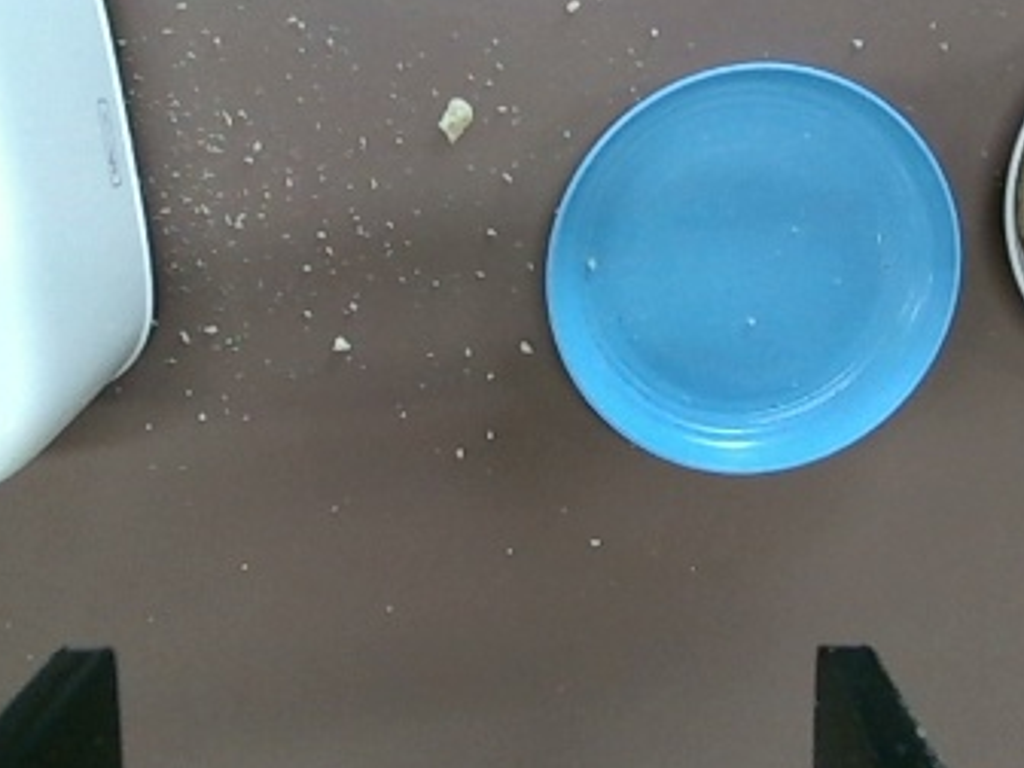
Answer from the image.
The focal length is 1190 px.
A vertical line starts at the photo's centre and slides sideways. To reach a side edge without ever crossing the blue plate at x=757, y=245, which way should it slide, right or left?
left
Would turning the camera left swing it away from or toward the blue plate at x=757, y=245?
away from
